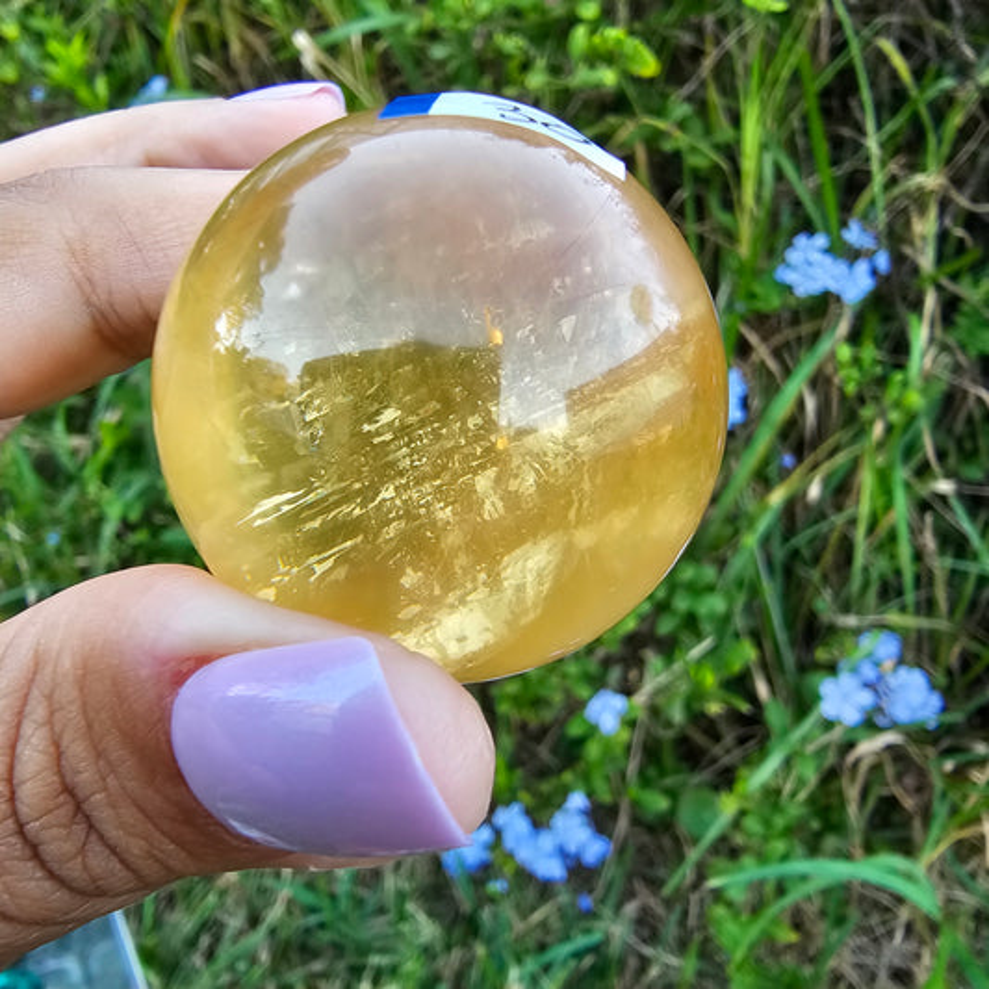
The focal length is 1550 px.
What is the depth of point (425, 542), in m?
0.115
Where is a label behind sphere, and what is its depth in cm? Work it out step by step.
Location: (505, 117)
Opposite edges: (392, 101), (624, 162)
Size in the image = √((624 − 392)² + (162 − 101)²) = 240 px
Physical size ≈ 2.0 cm
Depth = focal length × physical size ÷ size in the image = 1550 × 2.0 ÷ 240 = 12.9 cm
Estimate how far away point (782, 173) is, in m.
0.190
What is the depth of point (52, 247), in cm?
15.2
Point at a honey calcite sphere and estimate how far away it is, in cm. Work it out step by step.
Location: (444, 383)
Opposite edges: (205, 232), (689, 533)
Size in the image = √((689 − 205)² + (533 − 232)²) = 570 px
Physical size ≈ 4.3 cm
Depth = focal length × physical size ÷ size in the image = 1550 × 4.3 ÷ 570 = 11.7 cm
